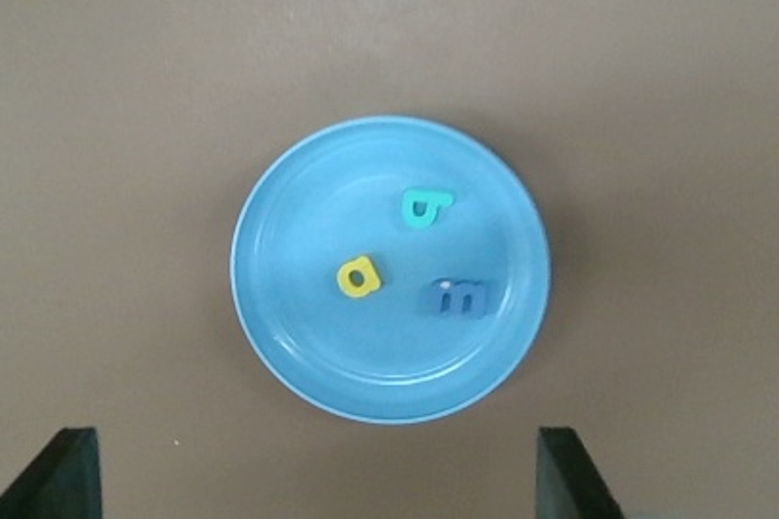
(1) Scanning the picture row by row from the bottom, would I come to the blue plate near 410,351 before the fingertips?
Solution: no
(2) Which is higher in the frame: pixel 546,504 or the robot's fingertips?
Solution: the robot's fingertips
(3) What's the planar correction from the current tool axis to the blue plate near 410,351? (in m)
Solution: right: 0.038 metres, down: 0.087 metres
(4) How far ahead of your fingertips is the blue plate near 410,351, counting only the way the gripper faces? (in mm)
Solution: 311 millimetres
